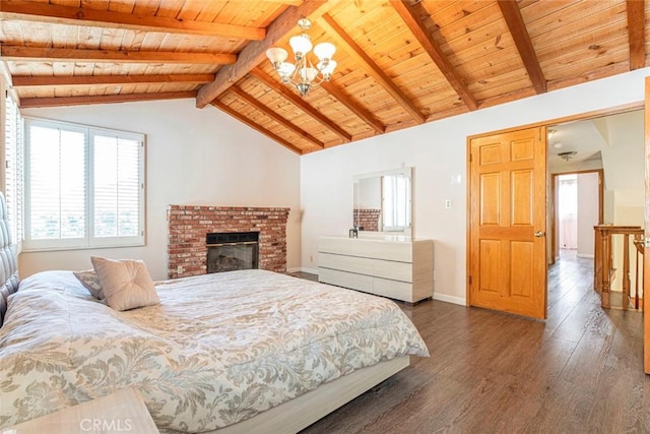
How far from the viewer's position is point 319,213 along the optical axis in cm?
616

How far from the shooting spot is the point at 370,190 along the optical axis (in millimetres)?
5176

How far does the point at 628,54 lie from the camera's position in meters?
2.81

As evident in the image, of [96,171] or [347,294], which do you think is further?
[96,171]

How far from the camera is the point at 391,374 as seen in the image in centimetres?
212

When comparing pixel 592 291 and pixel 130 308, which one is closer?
pixel 130 308

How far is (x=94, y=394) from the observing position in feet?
3.57

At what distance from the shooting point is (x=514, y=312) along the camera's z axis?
11.8 feet

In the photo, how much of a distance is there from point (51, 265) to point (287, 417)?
3.97 metres

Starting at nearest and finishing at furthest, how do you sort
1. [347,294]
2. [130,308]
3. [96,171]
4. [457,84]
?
[130,308]
[347,294]
[457,84]
[96,171]

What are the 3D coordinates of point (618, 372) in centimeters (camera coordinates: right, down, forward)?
(212, 112, 226)

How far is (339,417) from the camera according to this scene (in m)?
1.80

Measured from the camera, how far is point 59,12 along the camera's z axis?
2.37m

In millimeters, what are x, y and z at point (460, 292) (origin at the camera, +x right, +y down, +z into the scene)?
(1771, 982, 4078)

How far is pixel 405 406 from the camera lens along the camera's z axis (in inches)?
74.8

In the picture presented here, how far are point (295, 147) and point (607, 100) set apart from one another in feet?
15.5

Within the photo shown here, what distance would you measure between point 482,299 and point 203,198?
4376 mm

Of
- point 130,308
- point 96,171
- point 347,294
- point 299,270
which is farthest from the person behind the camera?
point 299,270

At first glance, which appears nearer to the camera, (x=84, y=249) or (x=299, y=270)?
(x=84, y=249)

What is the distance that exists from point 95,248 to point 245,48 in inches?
128

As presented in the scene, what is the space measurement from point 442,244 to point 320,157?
2939 millimetres

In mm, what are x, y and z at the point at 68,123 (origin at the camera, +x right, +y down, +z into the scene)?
(-3285, -1197, 4000)

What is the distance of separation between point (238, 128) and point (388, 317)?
4.65 m
